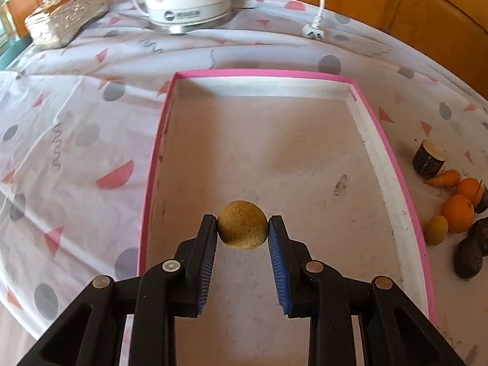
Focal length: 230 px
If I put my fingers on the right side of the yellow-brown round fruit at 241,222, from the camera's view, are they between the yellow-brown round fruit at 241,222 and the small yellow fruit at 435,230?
yes
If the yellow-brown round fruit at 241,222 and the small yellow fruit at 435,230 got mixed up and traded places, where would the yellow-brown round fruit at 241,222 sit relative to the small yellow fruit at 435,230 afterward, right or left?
right
